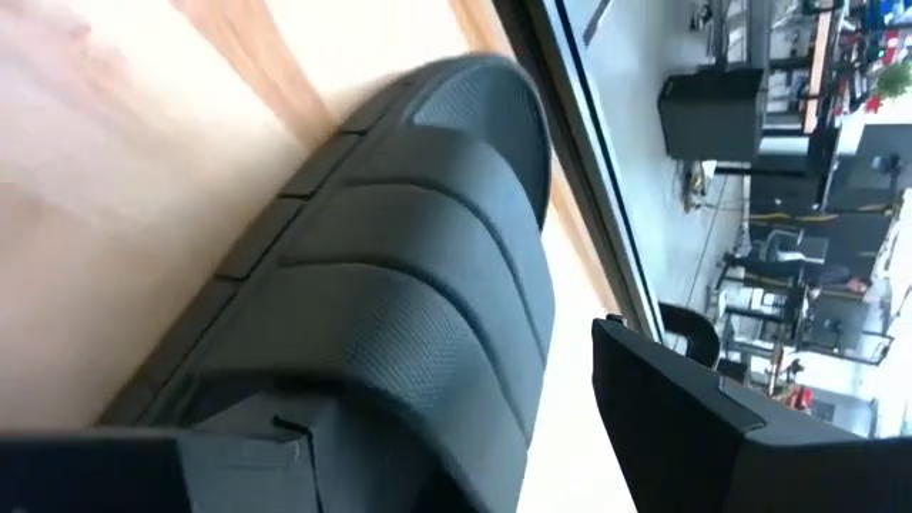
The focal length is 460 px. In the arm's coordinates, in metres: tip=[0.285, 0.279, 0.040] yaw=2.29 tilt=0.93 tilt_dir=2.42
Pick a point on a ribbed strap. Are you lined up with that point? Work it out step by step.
Ribbed strap: at (483, 328)
Spot straight below the gripper: (501, 341)
Offset right in the image ≈ -0.010 m
Offset up in the image ≈ 0.006 m
Image right, in the arm's axes = (cos(yaw), sin(yaw)) = (cos(2.29), sin(2.29)) = (-0.659, 0.752)
Image up, in the arm's axes = (-sin(yaw), cos(yaw)) = (-0.752, -0.659)
Move = offset right × image right + offset up × image up = -0.010 × (-0.659, 0.752) + 0.006 × (-0.752, -0.659) = (0.002, -0.011) m
Target = tip + move = (0.285, 0.279) + (0.002, -0.011) = (0.287, 0.268) m
Distance to move = √(0.002² + (-0.011)²) = 0.011 m
Lined up (within 0.02 m)? 0.011 < 0.02, so yes
